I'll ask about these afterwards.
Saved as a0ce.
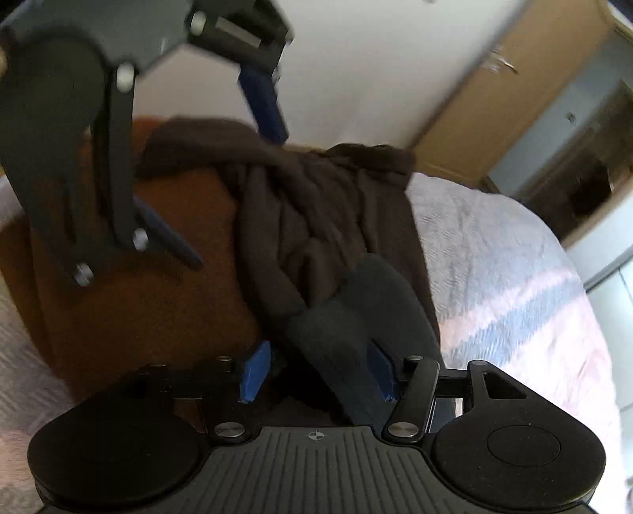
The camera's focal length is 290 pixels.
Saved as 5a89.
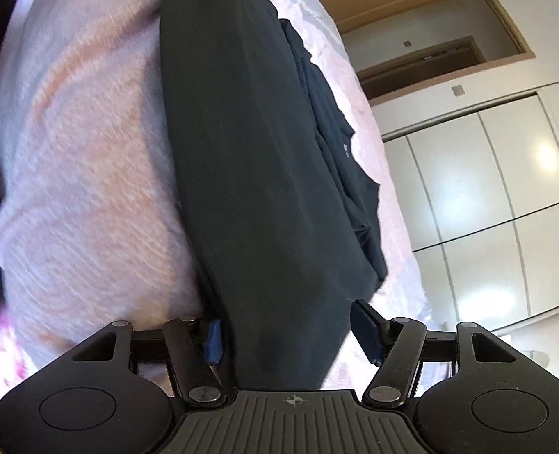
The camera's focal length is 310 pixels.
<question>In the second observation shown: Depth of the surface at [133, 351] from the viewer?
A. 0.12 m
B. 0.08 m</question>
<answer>B</answer>
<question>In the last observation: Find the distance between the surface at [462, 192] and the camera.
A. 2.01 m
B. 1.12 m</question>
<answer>A</answer>
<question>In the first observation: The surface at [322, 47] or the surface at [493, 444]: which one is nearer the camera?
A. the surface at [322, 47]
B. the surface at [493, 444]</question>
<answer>B</answer>
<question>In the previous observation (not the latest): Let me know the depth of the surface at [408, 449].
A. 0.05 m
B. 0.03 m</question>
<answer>A</answer>
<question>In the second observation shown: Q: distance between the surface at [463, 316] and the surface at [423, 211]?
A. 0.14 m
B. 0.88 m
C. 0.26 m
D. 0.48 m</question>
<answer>B</answer>
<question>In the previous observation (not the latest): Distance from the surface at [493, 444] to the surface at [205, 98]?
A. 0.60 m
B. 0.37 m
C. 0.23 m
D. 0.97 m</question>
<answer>D</answer>
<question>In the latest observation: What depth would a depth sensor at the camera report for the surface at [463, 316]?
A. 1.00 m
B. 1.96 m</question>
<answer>B</answer>
